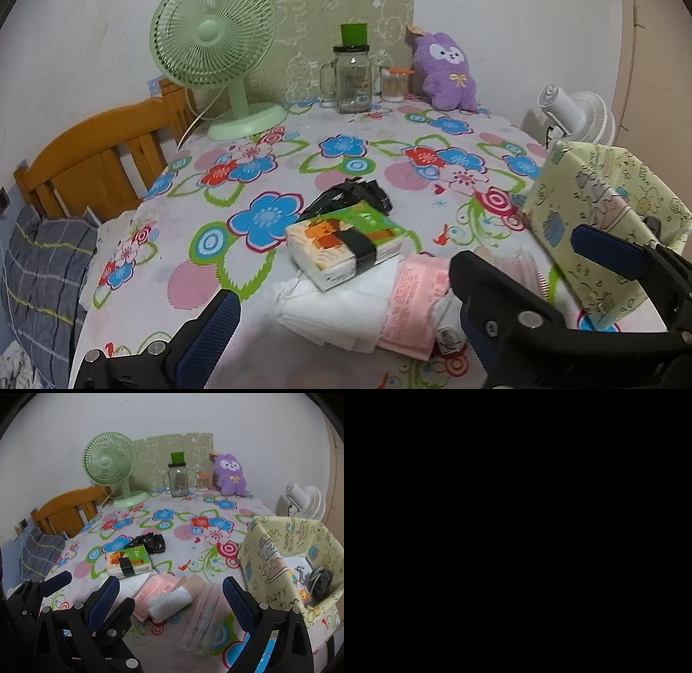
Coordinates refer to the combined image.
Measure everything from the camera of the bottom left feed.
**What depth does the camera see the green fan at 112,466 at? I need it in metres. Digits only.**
0.375

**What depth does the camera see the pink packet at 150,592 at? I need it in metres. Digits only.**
0.192

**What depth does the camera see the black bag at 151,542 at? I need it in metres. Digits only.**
0.262

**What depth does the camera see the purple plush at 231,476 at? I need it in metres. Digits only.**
0.459

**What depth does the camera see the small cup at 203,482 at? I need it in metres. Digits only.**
0.534

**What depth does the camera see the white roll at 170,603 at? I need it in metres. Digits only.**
0.167

